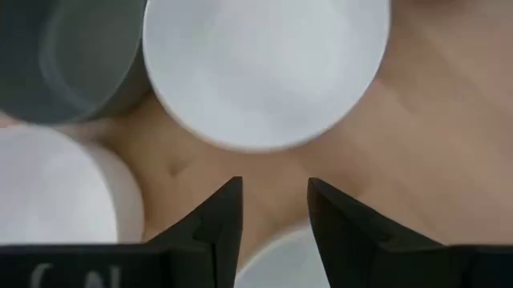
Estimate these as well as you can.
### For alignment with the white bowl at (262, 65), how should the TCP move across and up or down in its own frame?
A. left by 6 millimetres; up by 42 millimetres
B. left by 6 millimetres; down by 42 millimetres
A

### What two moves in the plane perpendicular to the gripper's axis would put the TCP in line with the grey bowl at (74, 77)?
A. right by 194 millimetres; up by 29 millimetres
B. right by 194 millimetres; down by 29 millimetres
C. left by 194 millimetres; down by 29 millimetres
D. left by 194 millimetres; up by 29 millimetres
D

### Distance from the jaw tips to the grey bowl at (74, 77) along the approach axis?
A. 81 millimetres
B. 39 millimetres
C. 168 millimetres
C

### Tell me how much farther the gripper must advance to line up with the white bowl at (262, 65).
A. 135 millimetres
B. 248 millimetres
A

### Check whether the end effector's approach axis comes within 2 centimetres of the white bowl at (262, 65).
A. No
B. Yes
A

